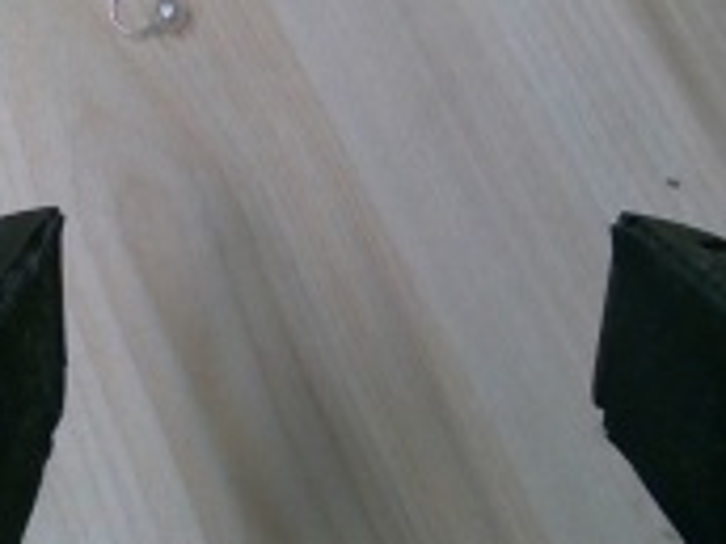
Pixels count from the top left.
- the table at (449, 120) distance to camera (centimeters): 15.4
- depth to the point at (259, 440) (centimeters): 14.5
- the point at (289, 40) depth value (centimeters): 15.3
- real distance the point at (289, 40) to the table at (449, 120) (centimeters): 3.0
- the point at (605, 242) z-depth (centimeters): 15.3
